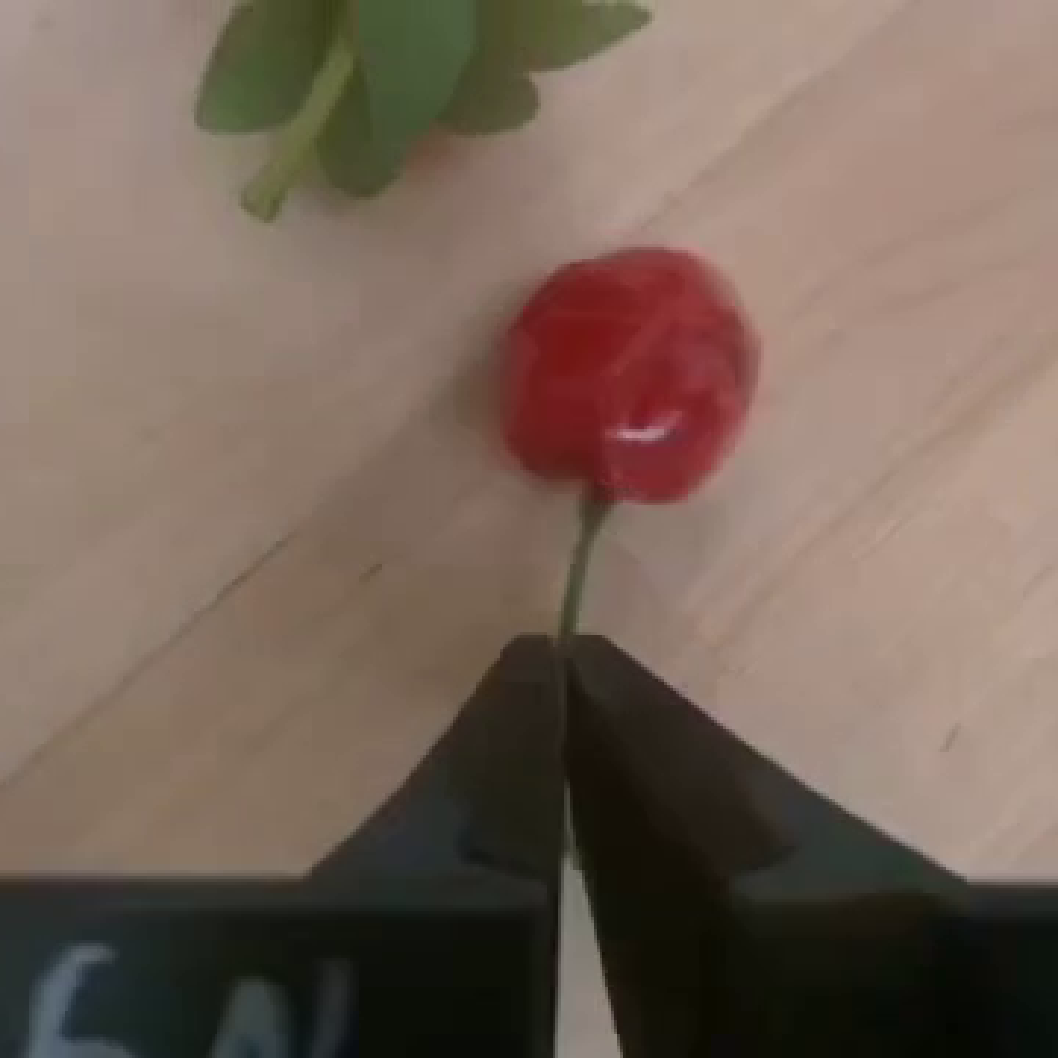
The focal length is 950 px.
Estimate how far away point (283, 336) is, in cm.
9.6
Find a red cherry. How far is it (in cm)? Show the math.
Location: (633, 348)
Edges: (506, 374), (756, 374)
Size in pixels = 756 − 506 = 250 px
Physical size ≈ 2.5 cm
Depth = focal length × physical size ÷ size in pixels = 950 × 2.5 ÷ 250 = 9.5 cm
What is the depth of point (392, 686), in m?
0.10
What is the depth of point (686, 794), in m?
0.07
